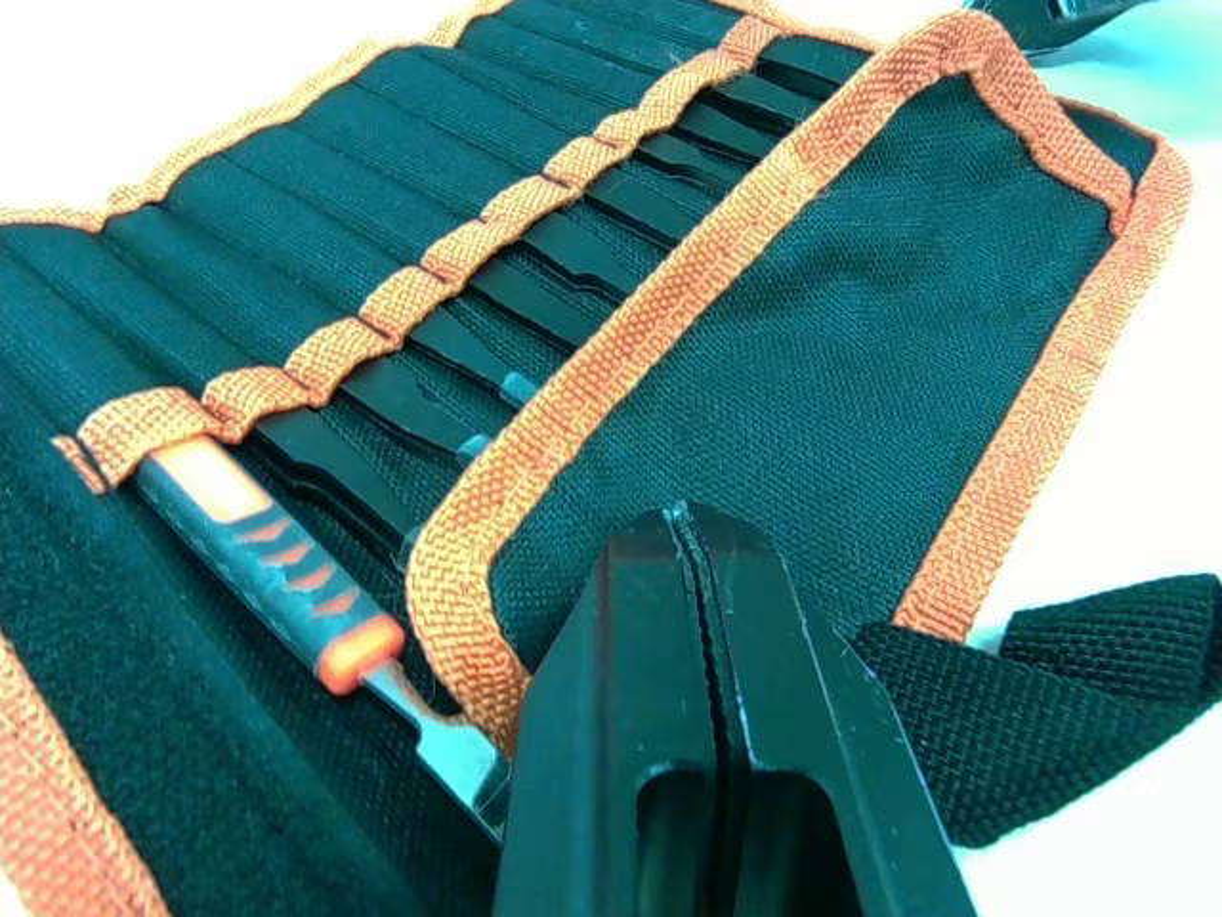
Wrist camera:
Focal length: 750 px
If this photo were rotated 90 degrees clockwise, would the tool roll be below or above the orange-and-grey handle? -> below
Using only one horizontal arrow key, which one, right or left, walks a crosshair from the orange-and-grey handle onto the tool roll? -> right
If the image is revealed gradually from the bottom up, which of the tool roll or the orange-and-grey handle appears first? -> the orange-and-grey handle
